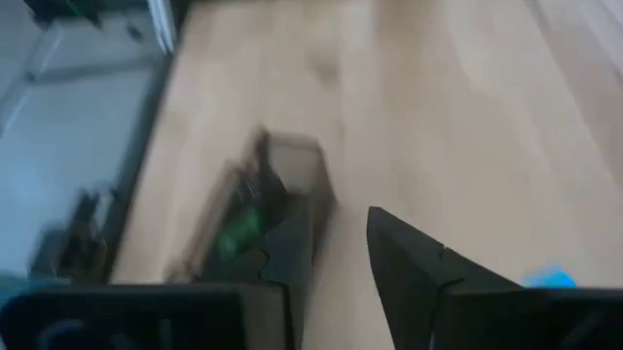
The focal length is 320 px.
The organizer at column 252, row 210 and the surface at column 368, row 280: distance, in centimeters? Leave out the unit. 12.4
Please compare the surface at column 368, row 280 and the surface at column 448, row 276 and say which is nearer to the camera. surface at column 448, row 276
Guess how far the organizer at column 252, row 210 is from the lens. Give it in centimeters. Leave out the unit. 30.2
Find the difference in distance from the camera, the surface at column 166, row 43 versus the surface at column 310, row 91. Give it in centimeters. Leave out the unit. 7.6
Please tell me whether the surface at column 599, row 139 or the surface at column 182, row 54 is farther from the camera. surface at column 182, row 54
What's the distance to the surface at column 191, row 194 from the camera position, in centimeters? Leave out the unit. 34.3
